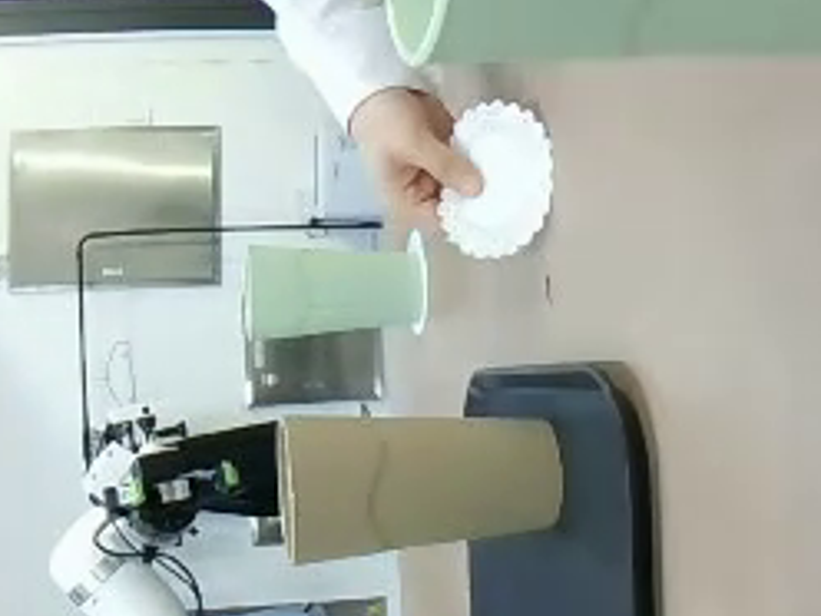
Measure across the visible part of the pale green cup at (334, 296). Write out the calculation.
True size ≈ 7.1 cm
Edge pixels: (332, 249), (337, 328)
Apparent size = √((337 − 332)² + (328 − 249)²) = 79 px
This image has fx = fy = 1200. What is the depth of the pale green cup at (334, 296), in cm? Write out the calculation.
Depth = focal length × true size ÷ apparent size = 1200 × 7.1 ÷ 79 = 107.8 cm
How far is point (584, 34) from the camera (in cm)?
24.8
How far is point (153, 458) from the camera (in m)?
1.23
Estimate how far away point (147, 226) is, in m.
4.33
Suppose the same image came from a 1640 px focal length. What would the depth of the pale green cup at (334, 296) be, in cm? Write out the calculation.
Depth = focal length × true size ÷ apparent size = 1640 × 7.1 ÷ 79 = 147.4 cm
